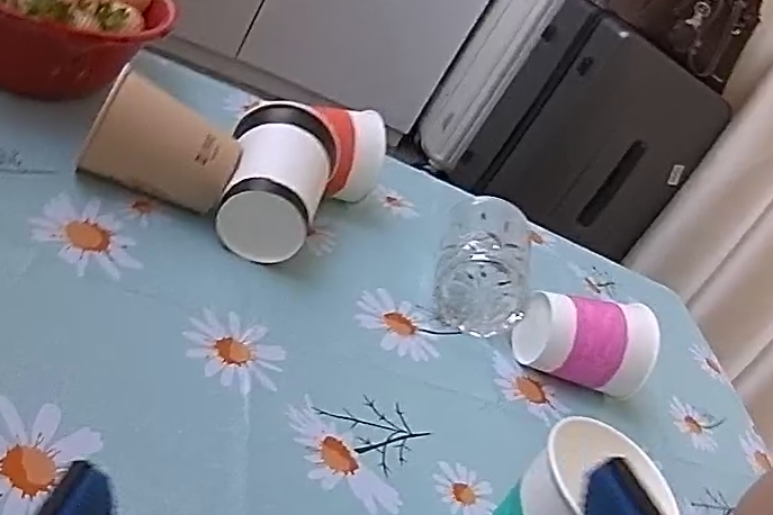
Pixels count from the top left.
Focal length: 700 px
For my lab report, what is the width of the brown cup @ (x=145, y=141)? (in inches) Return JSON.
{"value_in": 2.3}
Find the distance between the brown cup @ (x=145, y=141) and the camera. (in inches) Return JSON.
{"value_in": 15.1}
